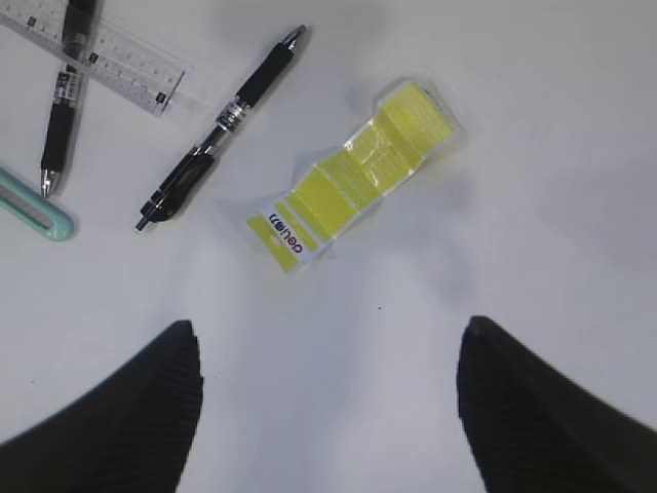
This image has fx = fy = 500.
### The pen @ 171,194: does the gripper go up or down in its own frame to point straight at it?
down

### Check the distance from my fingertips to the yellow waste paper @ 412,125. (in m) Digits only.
0.163

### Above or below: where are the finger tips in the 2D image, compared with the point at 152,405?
above

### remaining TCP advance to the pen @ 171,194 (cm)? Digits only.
16.8

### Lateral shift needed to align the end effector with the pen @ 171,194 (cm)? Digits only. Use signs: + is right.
-8.3

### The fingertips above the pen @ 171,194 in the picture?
no

